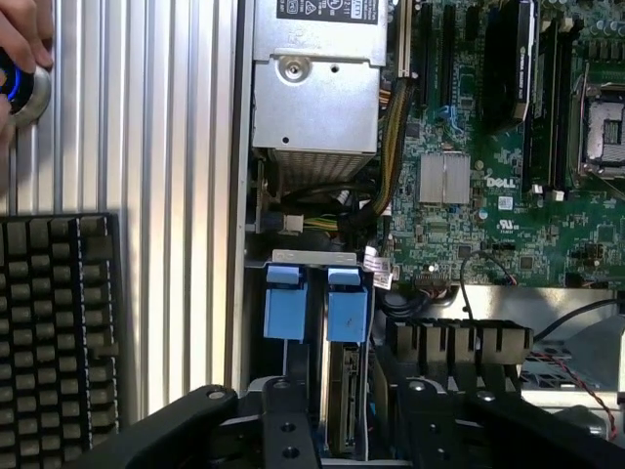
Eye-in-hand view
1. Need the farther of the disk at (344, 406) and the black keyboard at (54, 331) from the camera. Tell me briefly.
The black keyboard is further away.
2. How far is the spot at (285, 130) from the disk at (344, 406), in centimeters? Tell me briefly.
approx 15.2 cm
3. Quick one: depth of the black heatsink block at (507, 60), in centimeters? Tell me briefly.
Its depth is about 28.6 cm.
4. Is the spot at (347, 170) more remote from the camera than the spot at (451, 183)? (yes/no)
no
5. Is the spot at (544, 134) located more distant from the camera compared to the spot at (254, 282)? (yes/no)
yes
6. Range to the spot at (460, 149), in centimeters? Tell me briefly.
About 34.3 cm from the camera.
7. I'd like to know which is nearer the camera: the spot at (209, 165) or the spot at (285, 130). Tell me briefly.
Going with the spot at (285, 130).
